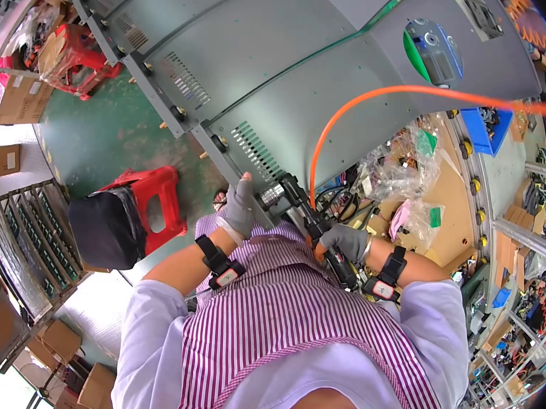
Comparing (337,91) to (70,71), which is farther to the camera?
(70,71)

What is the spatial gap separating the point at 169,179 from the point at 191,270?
33.68 inches

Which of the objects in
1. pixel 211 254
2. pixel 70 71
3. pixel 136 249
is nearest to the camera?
pixel 211 254

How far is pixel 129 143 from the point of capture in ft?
3.686

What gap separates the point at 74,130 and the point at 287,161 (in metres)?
1.531

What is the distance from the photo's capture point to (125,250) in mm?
666

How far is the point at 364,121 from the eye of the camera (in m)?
0.423

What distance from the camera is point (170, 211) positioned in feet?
3.292

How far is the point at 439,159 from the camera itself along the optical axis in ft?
1.663

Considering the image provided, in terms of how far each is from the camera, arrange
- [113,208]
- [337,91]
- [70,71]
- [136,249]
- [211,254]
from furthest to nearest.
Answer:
[70,71] → [136,249] → [113,208] → [337,91] → [211,254]

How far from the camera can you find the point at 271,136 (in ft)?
1.391

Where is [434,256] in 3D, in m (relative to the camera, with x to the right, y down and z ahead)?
(0.592, 0.190, 0.633)

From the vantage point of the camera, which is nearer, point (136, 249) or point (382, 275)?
point (382, 275)

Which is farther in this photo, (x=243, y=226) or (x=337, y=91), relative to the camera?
(x=337, y=91)

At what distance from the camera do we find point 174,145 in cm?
113.1

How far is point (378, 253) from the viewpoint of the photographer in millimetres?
349

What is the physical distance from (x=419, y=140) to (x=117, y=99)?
154.3 centimetres

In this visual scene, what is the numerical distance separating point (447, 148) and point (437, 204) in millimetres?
186

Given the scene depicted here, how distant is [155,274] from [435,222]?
743 millimetres

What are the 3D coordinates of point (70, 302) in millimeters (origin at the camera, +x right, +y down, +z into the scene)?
(-1980, 998, 1320)

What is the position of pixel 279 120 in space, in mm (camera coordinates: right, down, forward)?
(13, -166, 418)

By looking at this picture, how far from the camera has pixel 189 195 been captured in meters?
1.230

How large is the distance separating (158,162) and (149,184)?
341 mm
